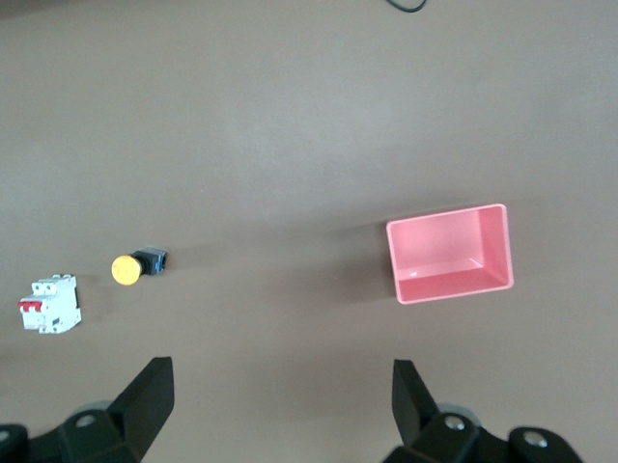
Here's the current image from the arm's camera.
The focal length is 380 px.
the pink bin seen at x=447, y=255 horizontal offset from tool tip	Right: 20.9 cm.
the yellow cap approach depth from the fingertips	32.3 cm.
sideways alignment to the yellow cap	Left: 22.8 cm.
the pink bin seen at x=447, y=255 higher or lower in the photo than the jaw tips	Higher.
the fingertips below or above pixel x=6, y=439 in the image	Above.
